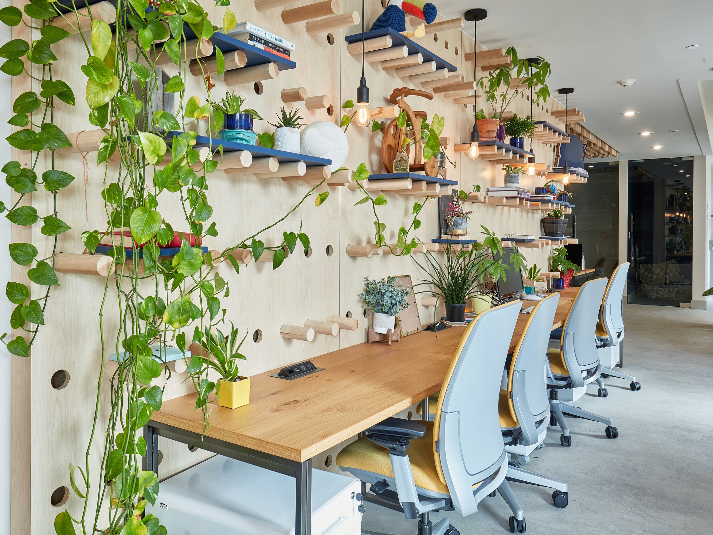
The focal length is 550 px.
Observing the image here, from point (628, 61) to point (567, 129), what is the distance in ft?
5.79

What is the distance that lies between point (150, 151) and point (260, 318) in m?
1.04

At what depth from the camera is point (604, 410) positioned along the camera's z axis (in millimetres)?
3992

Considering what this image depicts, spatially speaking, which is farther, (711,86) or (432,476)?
(711,86)

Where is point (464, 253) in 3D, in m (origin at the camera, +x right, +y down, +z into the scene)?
(0.64, -0.08, 3.27)

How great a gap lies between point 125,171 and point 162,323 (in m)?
0.44

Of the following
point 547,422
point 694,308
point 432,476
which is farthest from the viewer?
point 694,308

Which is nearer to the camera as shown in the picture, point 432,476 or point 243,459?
point 243,459

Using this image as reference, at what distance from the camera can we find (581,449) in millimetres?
3235

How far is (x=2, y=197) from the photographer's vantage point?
1.33 m

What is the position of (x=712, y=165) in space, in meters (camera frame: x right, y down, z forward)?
(6.32, -1.81, 10.02)

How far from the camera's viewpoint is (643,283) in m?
9.82

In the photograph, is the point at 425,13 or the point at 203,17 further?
the point at 425,13

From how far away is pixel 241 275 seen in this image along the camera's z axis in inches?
76.9

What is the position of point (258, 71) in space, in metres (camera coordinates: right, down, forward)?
(-0.30, -0.60, 1.68)

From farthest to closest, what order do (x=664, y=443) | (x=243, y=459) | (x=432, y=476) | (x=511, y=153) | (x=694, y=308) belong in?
(x=694, y=308) > (x=511, y=153) > (x=664, y=443) > (x=432, y=476) > (x=243, y=459)

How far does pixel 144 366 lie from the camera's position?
3.83ft

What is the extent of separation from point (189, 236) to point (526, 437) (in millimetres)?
1534

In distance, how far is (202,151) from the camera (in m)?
1.59

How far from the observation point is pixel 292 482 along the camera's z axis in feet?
5.33

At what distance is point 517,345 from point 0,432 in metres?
1.73

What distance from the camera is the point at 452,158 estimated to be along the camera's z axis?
3499 mm

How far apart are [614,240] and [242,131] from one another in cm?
936
